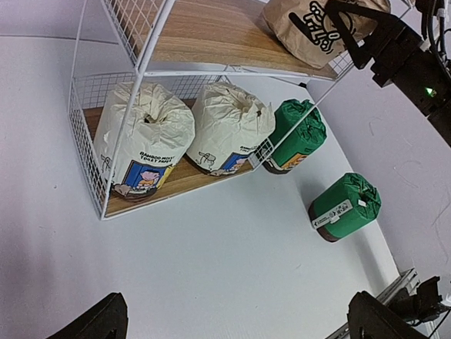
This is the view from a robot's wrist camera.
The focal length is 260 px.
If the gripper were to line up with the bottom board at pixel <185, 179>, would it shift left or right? left
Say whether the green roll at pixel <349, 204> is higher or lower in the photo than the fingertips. higher
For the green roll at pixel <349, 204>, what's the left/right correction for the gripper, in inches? 8.1 in right
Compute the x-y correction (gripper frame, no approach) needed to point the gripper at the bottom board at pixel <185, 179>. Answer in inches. 3.3 in left, 3.6 in down
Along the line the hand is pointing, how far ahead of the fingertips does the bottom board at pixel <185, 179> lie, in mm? approximately 310 mm
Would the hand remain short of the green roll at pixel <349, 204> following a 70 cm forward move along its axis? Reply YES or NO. NO
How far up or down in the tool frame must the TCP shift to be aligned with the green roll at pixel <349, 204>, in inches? 6.1 in down
